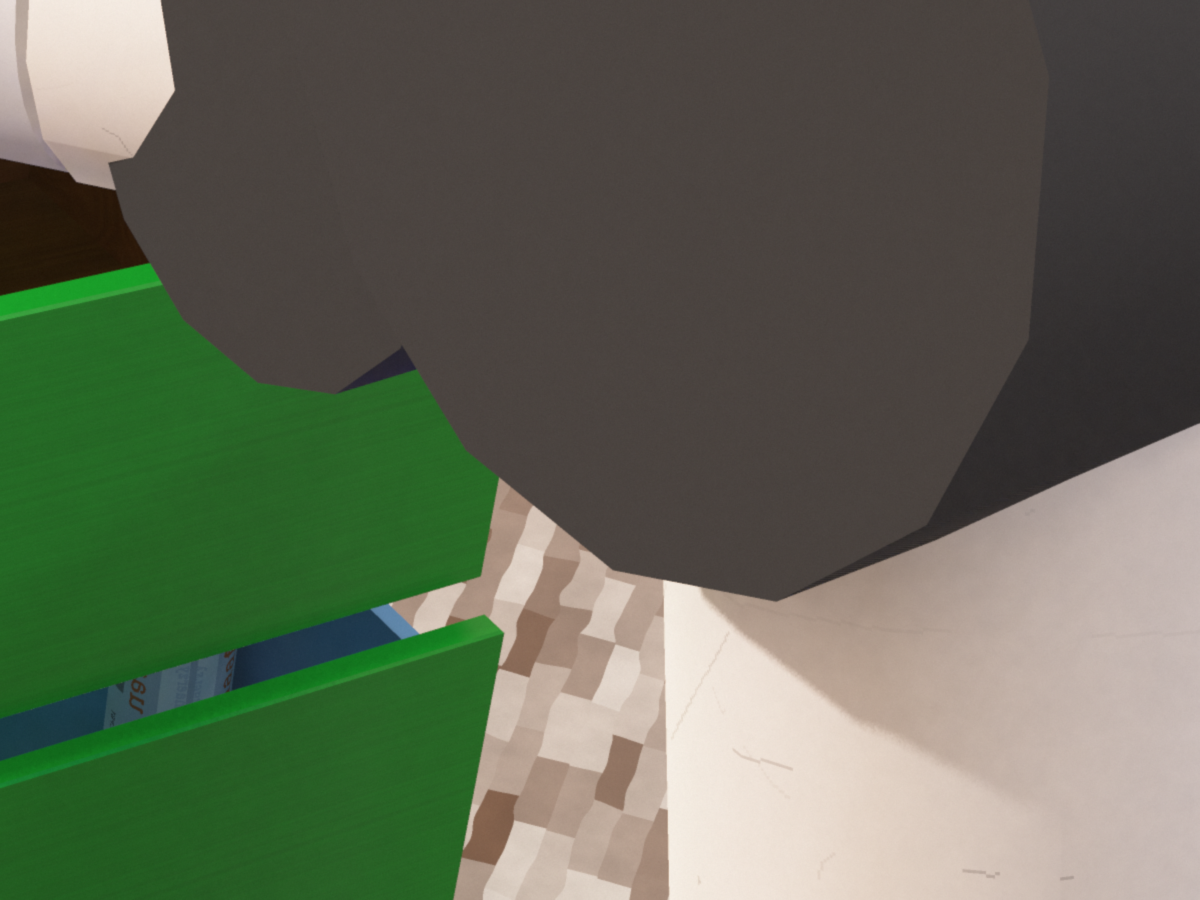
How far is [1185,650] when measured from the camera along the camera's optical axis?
1.080ft

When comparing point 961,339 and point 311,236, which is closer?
point 961,339

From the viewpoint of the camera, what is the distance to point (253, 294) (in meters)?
0.599

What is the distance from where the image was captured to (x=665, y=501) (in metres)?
0.321

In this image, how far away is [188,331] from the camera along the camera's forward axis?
1.134 meters

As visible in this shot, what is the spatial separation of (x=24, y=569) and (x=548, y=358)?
2.745 ft

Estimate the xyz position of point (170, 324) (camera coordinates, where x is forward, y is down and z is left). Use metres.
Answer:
(1.128, -0.039, 0.132)

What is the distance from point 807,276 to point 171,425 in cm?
86.5

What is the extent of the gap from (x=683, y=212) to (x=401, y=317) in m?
0.043

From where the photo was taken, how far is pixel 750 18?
0.976ft

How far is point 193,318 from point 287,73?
2.22 inches

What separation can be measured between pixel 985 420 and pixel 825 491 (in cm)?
2.1

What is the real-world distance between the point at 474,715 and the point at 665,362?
0.987 m

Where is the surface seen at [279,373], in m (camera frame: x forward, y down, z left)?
(0.600, -0.013, 0.053)

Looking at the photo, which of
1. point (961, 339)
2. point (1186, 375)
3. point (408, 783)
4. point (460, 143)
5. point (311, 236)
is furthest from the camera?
point (408, 783)

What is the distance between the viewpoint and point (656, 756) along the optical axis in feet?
6.770

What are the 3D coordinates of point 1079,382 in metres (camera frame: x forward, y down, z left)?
(0.295, -0.005, -0.039)

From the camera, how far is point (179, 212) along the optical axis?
2.000 feet

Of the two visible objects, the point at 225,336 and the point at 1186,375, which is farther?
the point at 225,336

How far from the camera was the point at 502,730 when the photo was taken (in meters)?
2.059

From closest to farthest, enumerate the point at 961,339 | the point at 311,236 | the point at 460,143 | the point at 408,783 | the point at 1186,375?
the point at 961,339 → the point at 1186,375 → the point at 460,143 → the point at 311,236 → the point at 408,783

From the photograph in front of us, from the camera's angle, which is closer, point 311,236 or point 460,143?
point 460,143

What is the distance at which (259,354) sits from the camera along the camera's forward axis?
602 millimetres
